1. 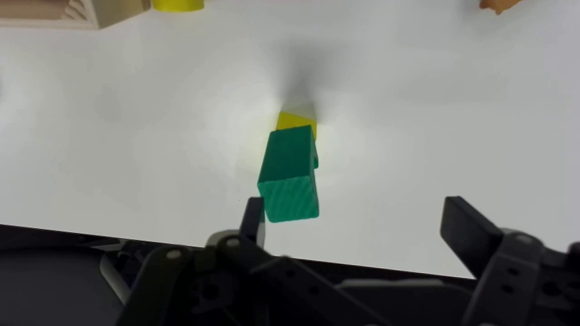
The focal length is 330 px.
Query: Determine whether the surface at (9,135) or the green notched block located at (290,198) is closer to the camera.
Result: The green notched block located at (290,198).
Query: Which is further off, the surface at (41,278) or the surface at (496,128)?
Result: The surface at (41,278).
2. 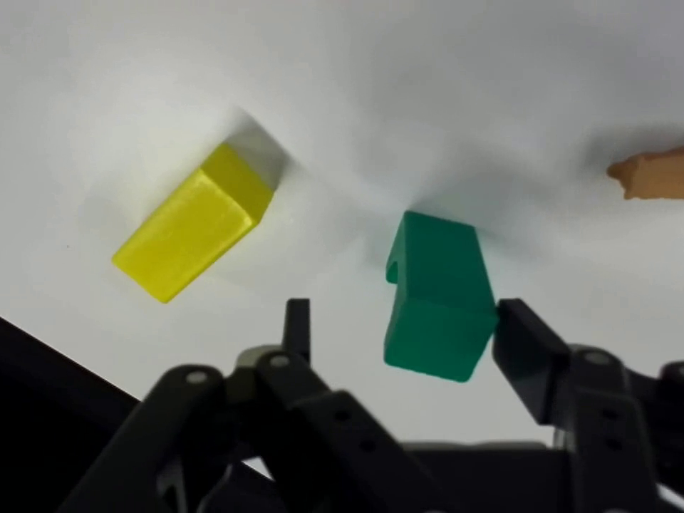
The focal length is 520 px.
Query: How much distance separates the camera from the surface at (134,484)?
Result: 3.2 in.
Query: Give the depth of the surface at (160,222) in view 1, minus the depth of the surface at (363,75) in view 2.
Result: 5.2 in.
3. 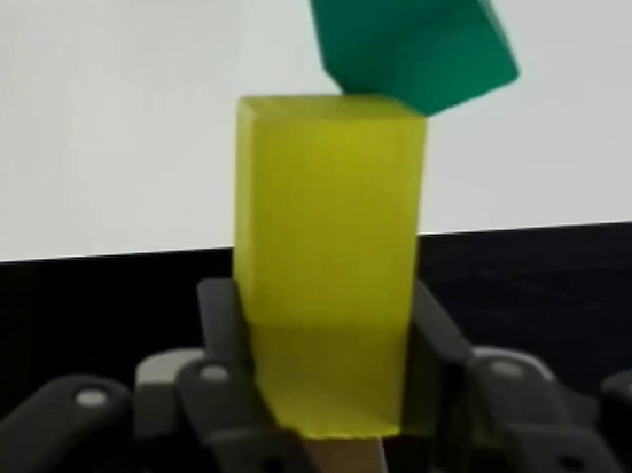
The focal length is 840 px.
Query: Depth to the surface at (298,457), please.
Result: 3.9 in.
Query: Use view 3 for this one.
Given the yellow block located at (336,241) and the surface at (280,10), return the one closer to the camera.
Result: The yellow block located at (336,241).
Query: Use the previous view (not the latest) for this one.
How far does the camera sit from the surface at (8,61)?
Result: 7.7 in.
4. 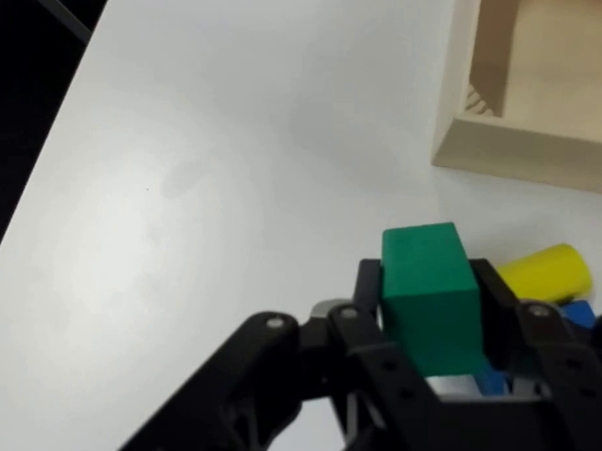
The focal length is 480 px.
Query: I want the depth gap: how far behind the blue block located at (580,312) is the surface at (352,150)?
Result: 2.4 in.
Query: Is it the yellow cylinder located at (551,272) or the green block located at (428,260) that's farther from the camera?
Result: The yellow cylinder.
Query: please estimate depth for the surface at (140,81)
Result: 11.8 in.
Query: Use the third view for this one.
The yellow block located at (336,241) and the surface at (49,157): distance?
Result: 6.3 in.
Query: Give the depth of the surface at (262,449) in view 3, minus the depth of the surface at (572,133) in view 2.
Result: -3.6 in.
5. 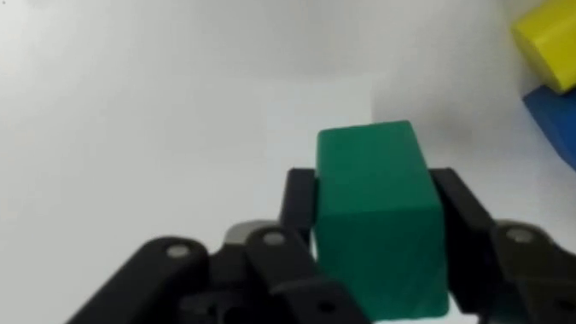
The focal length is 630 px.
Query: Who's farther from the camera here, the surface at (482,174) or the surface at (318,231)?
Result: The surface at (482,174).
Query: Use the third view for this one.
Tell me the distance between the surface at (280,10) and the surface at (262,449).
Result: 6.3 in.
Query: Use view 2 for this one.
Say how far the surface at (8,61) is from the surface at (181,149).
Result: 2.9 in.
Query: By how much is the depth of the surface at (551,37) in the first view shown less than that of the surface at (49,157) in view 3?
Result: 2.5 in.
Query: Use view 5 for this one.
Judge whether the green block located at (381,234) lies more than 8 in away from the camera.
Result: No.
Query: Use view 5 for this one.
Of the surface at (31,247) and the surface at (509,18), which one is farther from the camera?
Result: The surface at (31,247).
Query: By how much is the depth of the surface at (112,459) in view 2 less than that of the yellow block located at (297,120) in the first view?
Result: 6.2 in.
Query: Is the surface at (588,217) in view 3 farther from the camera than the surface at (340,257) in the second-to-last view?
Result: Yes.
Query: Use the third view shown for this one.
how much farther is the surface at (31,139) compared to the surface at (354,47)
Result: 4.1 in.
